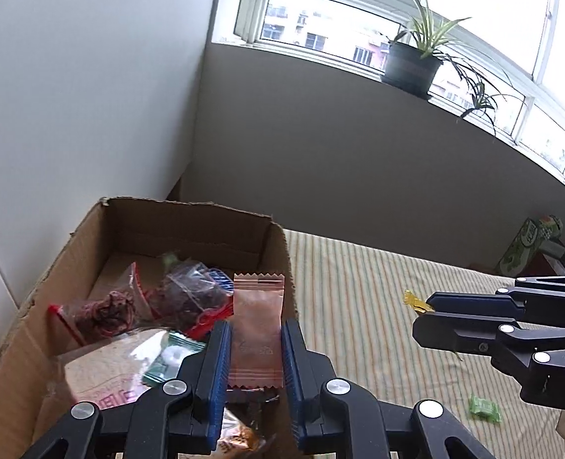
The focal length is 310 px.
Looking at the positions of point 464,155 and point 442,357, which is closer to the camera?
point 442,357

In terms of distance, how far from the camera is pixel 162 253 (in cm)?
27.6

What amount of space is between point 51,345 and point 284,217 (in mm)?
714

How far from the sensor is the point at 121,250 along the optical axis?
0.269 metres

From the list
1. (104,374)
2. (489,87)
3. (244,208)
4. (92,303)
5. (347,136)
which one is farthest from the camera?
(244,208)

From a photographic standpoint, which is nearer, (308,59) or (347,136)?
(308,59)

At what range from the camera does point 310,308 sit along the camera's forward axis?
28.0cm

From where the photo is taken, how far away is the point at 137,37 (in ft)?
0.943

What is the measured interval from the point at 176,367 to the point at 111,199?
167 mm

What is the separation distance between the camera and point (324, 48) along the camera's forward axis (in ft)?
4.165

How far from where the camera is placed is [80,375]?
131 mm

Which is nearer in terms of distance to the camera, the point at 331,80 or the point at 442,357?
the point at 442,357

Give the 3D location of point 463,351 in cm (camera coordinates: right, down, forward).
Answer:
(8.1, 5.2, 11.0)

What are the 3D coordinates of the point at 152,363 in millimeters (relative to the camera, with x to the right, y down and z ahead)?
(-74, 77, 152)

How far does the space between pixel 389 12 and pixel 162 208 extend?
4.748 ft

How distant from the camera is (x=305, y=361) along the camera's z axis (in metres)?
0.088

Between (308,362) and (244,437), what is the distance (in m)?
0.085

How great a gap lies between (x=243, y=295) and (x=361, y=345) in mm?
173

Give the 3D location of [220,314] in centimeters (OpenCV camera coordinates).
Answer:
(-4.2, 5.7, 19.8)

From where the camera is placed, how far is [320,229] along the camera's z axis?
86.2cm

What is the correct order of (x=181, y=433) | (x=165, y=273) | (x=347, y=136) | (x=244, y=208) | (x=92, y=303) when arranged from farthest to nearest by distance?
(x=244, y=208) → (x=347, y=136) → (x=165, y=273) → (x=92, y=303) → (x=181, y=433)

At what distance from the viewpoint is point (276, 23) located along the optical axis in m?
1.196

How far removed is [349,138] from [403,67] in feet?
0.769
